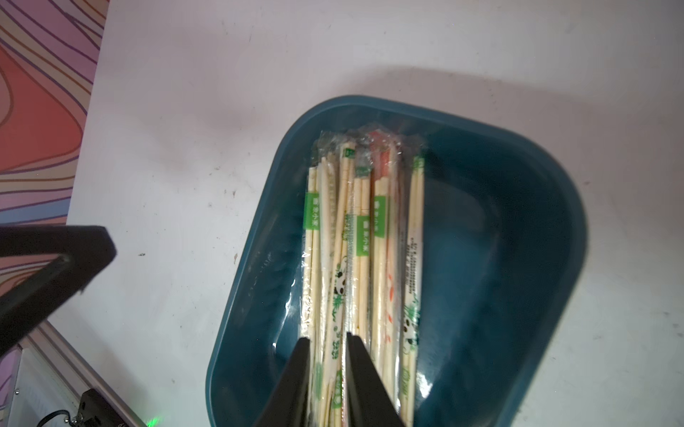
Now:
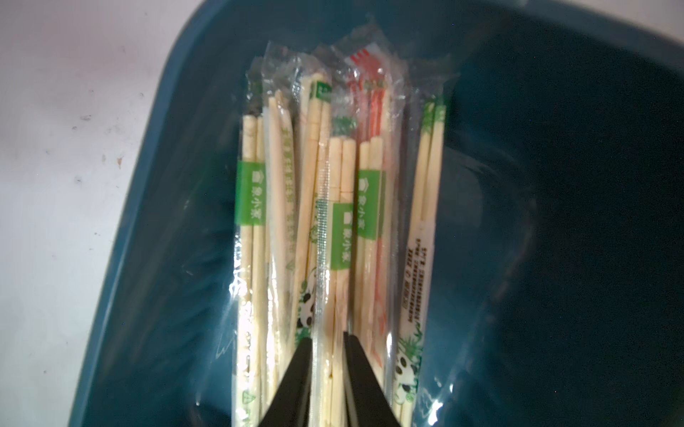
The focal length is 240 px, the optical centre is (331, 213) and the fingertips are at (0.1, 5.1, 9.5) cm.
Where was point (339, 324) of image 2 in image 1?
[362, 291]
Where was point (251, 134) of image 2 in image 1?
[313, 177]
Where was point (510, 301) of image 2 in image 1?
[486, 285]
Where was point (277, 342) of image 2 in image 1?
[324, 304]
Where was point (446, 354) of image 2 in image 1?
[443, 325]
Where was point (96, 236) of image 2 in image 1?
[217, 239]
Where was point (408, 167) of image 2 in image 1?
[406, 194]
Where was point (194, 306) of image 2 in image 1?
[274, 282]
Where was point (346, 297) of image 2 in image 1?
[366, 274]
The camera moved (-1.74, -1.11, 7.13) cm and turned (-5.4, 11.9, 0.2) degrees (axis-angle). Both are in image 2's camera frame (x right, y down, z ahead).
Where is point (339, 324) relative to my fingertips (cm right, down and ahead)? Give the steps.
Match in image 1: (362, 291)
Lens distortion: small
With the camera's turn undone = (362, 291) rotated by (5.4, -11.9, -0.2) degrees = (312, 266)
Parallax in y = 266 - 324 = -58 px
Pixels from centre = 266 - 213 = 53 px
Depth = (focal length * move down - pixels from centre * move ahead) / parallax = (240 * (-1.11) - 53 * 7.13) / (-58) = (-266.4 - 377.89) / (-58) = -644.29 / (-58) = 11.1 cm
Right of the camera ~ 0.3 cm
Down from the camera ~ 4.8 cm
From the fingertips = (right, down, depth) - fingertips = (0.3, 4.8, 11.1) - (0.1, 5.1, 9.5) = (0.2, -0.3, 1.6) cm
Between the fingers? no
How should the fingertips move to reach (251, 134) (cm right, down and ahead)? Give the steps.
Match in image 1: (313, 177)
Lens distortion: small, but non-square pixels can throw off triangulation
Depth ~ 10.5 cm
Right of the camera ~ -3.5 cm
Down from the camera ~ -3.2 cm
From the fingertips = (right, down, depth) - fingertips = (-3.5, -3.2, 10.5) - (0.1, 5.1, 9.5) = (-3.6, -8.3, 1.0) cm
Between the fingers? no
